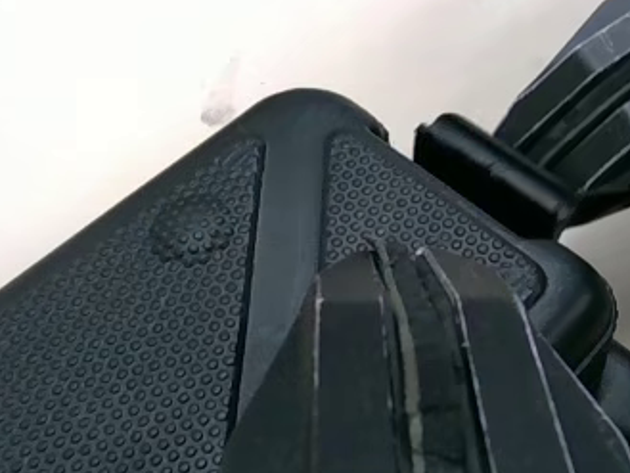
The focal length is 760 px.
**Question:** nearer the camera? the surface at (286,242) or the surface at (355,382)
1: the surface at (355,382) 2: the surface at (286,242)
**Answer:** 1

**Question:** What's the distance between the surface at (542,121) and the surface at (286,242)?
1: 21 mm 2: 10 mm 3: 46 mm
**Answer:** 3

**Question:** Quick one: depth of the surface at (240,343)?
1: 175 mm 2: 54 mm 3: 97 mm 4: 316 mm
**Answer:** 3

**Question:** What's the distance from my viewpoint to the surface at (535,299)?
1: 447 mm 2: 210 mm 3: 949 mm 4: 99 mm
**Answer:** 4

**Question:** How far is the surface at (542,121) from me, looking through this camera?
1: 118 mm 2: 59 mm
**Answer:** 1

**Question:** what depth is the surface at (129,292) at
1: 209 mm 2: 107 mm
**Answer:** 2

